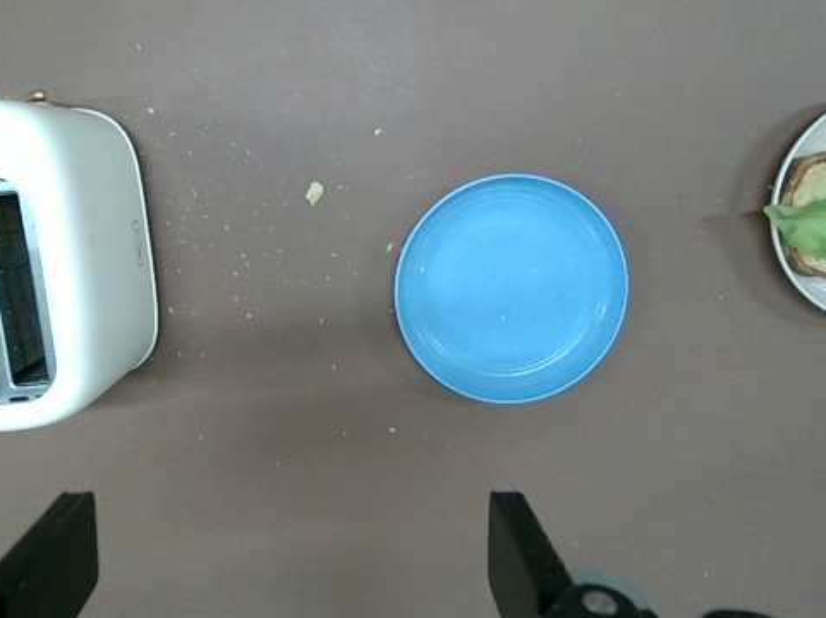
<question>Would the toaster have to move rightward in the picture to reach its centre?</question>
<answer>yes</answer>
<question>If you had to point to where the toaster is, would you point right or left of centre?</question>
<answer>left</answer>
